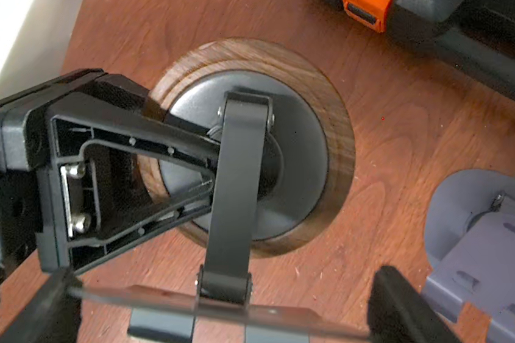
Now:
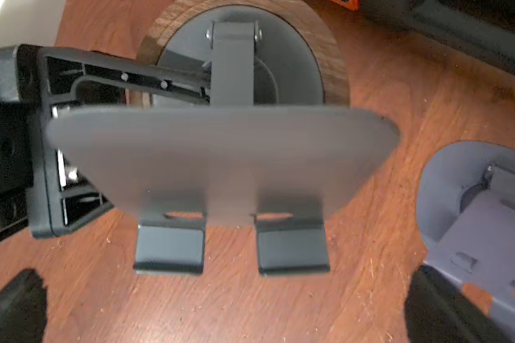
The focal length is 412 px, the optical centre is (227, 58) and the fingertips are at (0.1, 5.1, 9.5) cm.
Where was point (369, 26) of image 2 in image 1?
[393, 49]
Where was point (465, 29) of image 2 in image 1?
[486, 61]
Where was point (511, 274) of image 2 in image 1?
[510, 298]
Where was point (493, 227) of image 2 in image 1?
[497, 250]
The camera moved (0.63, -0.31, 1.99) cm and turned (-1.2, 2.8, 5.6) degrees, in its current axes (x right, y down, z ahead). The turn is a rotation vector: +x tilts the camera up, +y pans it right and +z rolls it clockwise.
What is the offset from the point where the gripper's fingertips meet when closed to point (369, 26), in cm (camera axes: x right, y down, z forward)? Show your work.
In image 1: (393, 49)
Lens distortion: small
With the camera's turn undone = (393, 49) rotated by (1.2, -2.8, -5.6) degrees = (368, 26)
Parallax in x = 368 - 369 = -1 px, too small to triangulate
Depth ~ 32.1 cm
Right of the camera ~ 11.1 cm
Down from the camera ~ -2.3 cm
From the fingertips = (right, down, depth) - fingertips = (11.1, -2.3, 32.1) - (0.1, 5.1, 9.5) = (11.0, -7.4, 22.6) cm
Would closing now pinch that exact spot? no
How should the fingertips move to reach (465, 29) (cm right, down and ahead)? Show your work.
In image 1: (486, 61)
Lens distortion: small
With the camera's turn undone = (486, 61) rotated by (1.2, -2.8, -5.6) degrees = (458, 29)
Parallax in x = 458 - 465 = -7 px, too small to triangulate
Depth ~ 25.3 cm
Right of the camera = (x - centre x) * depth / focal length = (465 - 227) * 25.3 / 412 = 14.6 cm
Down from the camera = (y - centre y) * depth / focal length = (29 - 58) * 25.3 / 412 = -1.8 cm
From the fingertips = (right, down, depth) - fingertips = (14.6, -1.8, 25.3) - (0.1, 5.1, 9.5) = (14.5, -6.9, 15.8) cm
Would closing now pinch that exact spot? no
